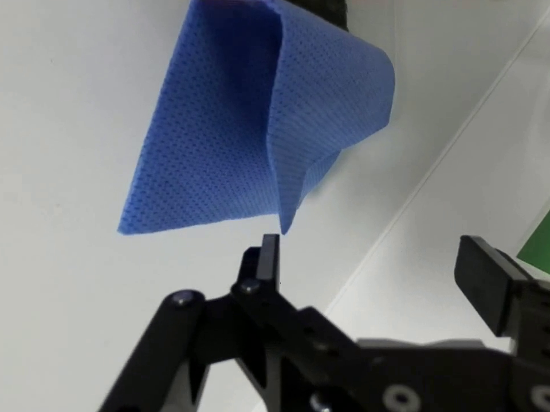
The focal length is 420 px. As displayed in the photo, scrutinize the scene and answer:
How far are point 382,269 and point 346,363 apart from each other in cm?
46.1

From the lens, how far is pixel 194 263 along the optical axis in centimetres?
38.3

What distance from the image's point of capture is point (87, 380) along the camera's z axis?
37.2 cm

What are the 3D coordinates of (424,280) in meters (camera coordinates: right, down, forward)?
(0.178, 0.089, 0.488)

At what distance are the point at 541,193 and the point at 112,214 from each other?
43.5cm

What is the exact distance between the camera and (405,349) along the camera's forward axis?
9.9cm

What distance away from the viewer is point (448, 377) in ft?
0.29

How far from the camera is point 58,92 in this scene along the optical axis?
27.0 cm

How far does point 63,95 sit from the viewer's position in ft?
0.89

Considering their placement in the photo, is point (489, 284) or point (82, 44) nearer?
point (489, 284)

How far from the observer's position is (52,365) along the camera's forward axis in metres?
0.35

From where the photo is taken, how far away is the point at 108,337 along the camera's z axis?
366mm

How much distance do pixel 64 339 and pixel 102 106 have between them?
0.19 m

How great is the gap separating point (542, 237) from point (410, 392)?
43.6cm

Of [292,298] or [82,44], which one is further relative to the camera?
[292,298]

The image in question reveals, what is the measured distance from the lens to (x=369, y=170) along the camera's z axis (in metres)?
0.47

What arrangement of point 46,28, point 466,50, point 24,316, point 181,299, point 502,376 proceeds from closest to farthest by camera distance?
1. point 502,376
2. point 181,299
3. point 46,28
4. point 24,316
5. point 466,50

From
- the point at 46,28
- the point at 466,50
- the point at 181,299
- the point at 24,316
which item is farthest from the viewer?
the point at 466,50

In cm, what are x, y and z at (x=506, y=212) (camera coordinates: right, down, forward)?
(26.4, 0.8, 46.4)

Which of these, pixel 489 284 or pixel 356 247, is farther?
pixel 356 247

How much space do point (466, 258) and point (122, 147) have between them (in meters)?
0.24

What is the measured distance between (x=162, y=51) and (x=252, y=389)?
392mm

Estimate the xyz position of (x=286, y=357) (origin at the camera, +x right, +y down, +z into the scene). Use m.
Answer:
(0.003, 0.035, 0.097)
